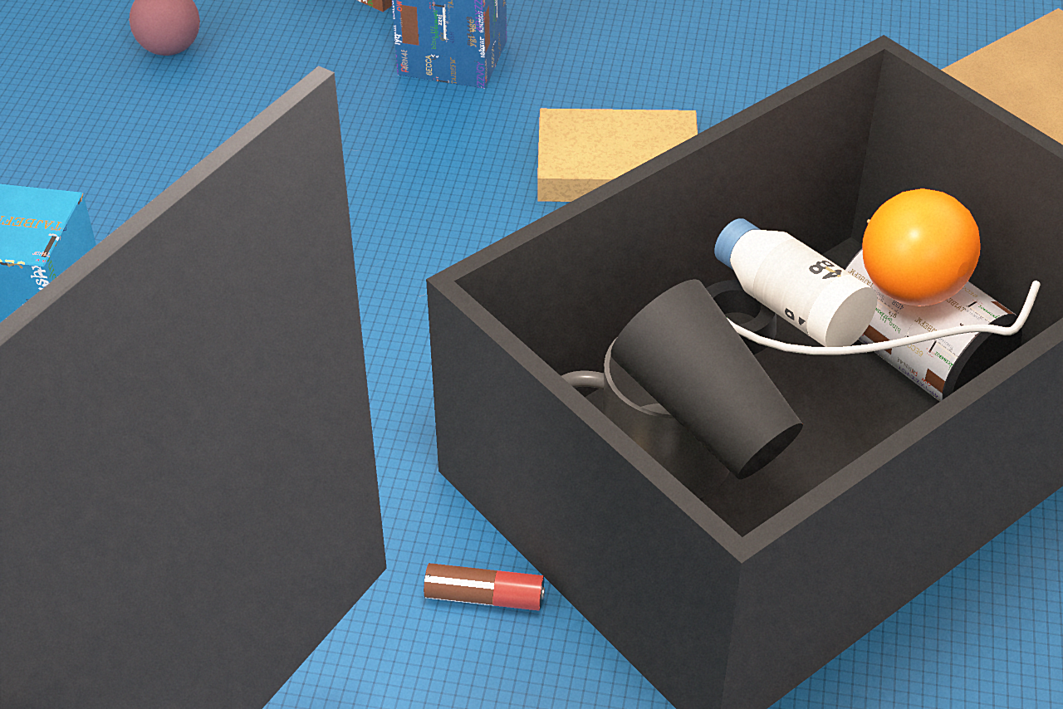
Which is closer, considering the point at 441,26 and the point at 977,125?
the point at 977,125

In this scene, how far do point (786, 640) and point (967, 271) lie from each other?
279mm

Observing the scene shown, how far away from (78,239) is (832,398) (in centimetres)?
49.8

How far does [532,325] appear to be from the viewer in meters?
1.040

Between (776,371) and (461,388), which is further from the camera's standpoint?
(776,371)

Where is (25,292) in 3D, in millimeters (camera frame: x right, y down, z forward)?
(-302, -37, 1007)

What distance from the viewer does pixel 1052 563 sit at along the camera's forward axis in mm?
1034

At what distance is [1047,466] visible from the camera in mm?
1036

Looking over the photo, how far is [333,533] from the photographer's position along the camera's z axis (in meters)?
0.826

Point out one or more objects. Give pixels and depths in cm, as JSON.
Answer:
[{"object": "bottle", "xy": [797, 283], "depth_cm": 99.5}, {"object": "cup", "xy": [707, 378], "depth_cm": 95.7}]

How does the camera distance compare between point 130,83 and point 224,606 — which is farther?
point 130,83

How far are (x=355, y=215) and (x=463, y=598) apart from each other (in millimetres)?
370

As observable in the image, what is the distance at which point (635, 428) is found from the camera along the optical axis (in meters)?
1.024

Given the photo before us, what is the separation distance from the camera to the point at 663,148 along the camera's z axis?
1.278 metres

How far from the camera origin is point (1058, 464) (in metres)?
1.046

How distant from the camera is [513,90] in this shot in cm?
136.7

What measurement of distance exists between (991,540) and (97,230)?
2.207 feet

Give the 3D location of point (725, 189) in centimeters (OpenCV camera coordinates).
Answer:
(12.6, -10.7, 109.2)
